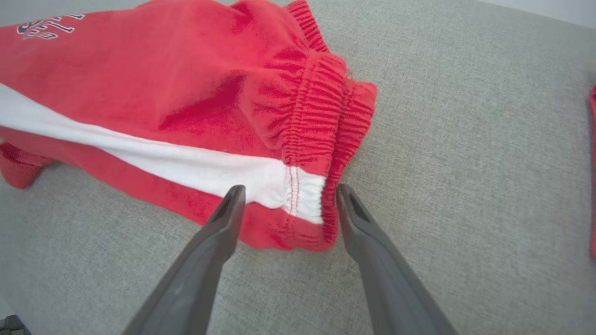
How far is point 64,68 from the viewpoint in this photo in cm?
13.9

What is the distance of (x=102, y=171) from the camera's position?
13.6cm

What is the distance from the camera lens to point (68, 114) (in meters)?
0.13

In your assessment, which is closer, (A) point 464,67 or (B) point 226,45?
(B) point 226,45

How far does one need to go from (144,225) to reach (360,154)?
0.423ft

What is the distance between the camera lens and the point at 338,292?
0.10 m

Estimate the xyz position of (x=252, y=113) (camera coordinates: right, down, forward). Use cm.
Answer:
(-1.9, -2.3, 10.1)

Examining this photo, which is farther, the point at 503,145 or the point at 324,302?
the point at 503,145

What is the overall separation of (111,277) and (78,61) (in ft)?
0.44

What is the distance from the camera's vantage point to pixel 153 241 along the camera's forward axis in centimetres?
12.5

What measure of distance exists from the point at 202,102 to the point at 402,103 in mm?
118

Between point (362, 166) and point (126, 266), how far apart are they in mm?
140

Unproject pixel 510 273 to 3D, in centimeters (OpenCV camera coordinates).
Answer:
(9.5, 4.8, 9.7)

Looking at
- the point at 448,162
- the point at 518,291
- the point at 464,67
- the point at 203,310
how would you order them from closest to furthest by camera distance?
the point at 203,310 → the point at 518,291 → the point at 448,162 → the point at 464,67

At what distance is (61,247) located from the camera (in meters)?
0.14

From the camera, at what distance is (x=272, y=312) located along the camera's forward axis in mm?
103

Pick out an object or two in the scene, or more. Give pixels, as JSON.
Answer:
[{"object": "garment", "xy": [209, 93]}]

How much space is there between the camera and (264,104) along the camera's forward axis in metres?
0.10
